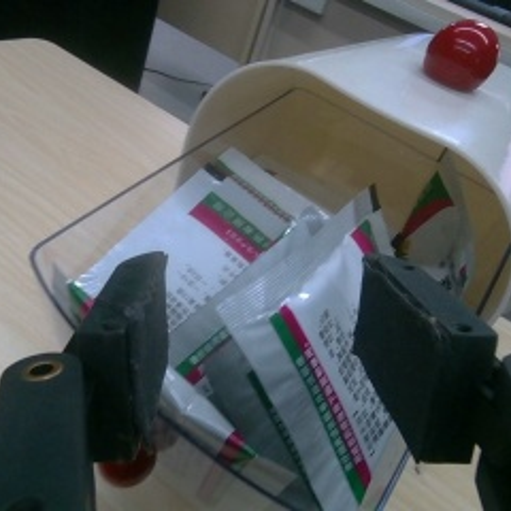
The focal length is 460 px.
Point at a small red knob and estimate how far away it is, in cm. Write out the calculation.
Location: (465, 47)
Endpoints: (432, 38), (493, 69)
Span in pixels = sqrt((493 - 432)^2 + (69 - 38)^2) = 68 px
Physical span: about 2.5 cm
Distance from the camera = focal length * physical span / span in pixels = 460 * 2.5 / 68 = 16.9 cm
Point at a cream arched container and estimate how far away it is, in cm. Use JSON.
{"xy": [339, 113], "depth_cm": 22.5}
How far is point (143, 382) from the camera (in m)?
0.076
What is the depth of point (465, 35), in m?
0.166
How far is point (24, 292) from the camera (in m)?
0.310
